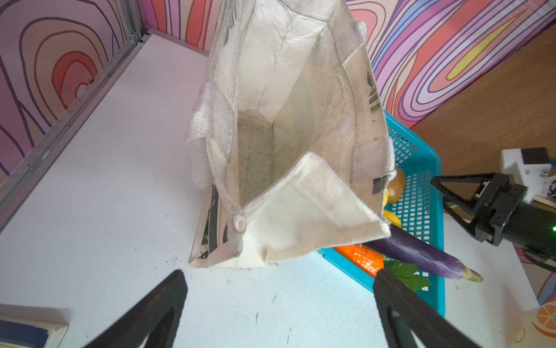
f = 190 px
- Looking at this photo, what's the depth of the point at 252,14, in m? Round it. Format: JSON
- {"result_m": 0.25}
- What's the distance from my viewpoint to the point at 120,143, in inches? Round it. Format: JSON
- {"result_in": 13}
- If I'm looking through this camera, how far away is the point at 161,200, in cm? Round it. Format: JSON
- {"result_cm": 30}
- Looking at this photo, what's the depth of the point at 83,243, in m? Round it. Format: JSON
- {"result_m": 0.25}
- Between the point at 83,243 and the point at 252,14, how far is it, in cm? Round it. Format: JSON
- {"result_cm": 35}
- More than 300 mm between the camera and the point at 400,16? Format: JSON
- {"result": true}
